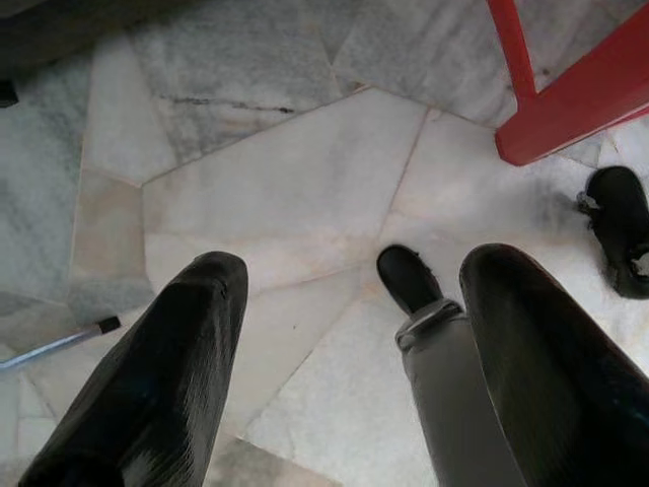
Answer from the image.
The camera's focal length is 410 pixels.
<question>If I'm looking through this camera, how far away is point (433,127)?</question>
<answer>The depth of point (433,127) is 594mm.</answer>
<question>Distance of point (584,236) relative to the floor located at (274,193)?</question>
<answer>The segment joining the floor located at (274,193) and point (584,236) has a length of 459mm.</answer>
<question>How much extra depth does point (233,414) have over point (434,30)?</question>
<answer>Along the depth axis, point (233,414) lies beyond point (434,30) by 105mm.</answer>
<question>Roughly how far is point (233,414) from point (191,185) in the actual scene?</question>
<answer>Going straight from point (233,414) to point (191,185) covers 382mm.</answer>
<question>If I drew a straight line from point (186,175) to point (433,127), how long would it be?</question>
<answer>A straight line from point (186,175) to point (433,127) would be 384mm long.</answer>
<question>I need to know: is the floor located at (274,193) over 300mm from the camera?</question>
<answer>Yes</answer>
